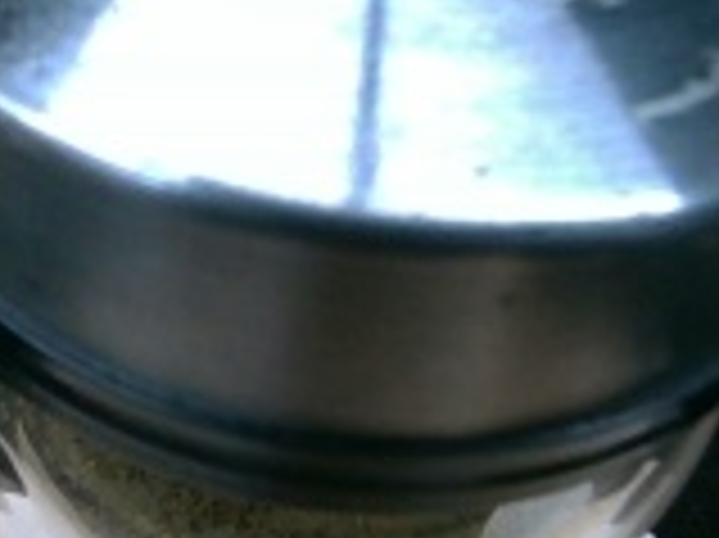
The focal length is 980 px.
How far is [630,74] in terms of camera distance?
0.050m

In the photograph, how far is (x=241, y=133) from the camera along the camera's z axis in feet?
0.145

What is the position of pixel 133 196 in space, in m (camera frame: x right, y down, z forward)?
(-0.010, -0.003, 0.043)

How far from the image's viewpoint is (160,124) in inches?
1.72

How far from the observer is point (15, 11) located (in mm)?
46

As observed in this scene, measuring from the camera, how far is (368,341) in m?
0.048

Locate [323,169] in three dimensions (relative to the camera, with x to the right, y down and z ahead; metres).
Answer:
(-0.002, -0.004, 0.044)

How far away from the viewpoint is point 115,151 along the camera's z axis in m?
0.043

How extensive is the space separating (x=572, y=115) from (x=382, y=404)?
0.056 feet

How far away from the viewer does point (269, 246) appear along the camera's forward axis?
0.044 metres

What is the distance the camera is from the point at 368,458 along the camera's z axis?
54mm

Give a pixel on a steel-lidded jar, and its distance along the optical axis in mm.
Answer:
(391, 83), 47 mm
